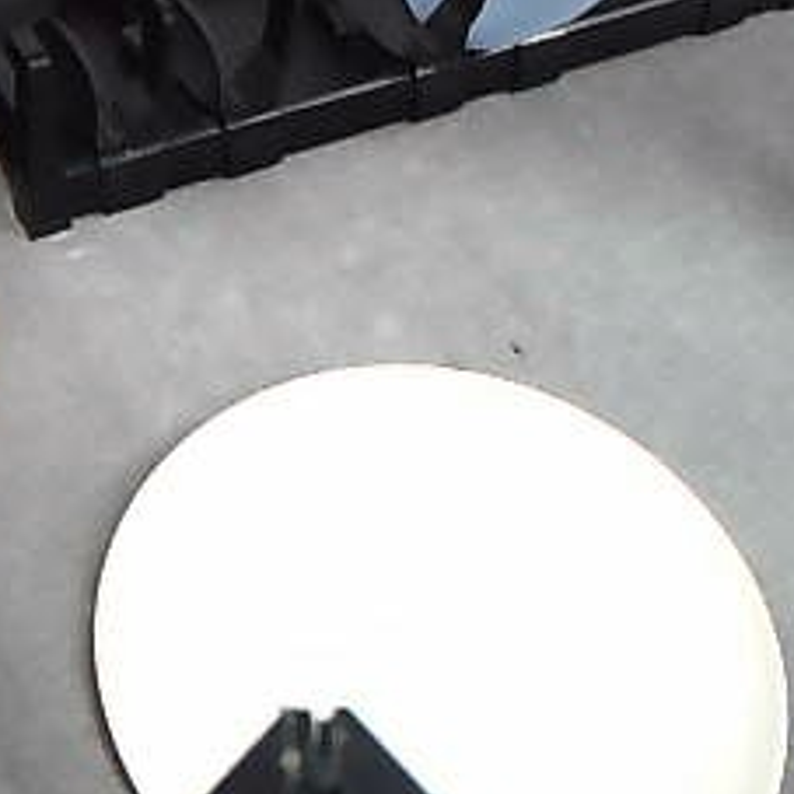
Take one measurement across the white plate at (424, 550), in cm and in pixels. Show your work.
Physical size ≈ 20.9 cm
Edge pixels: (112, 539), (784, 735)
Size in pixels = sqrt((784 - 112)^2 + (735 - 539)^2) = 700 px
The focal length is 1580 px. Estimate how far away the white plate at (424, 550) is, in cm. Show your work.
Depth = focal length * physical size / size in pixels = 1580 * 20.9 / 700 = 47.2 cm
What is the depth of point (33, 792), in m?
0.441
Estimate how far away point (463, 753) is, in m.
0.459
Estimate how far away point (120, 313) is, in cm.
55.0
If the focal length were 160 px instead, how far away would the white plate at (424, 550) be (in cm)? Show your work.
Depth = focal length * physical size / size in pixels = 160 * 20.9 / 700 = 4.8 cm
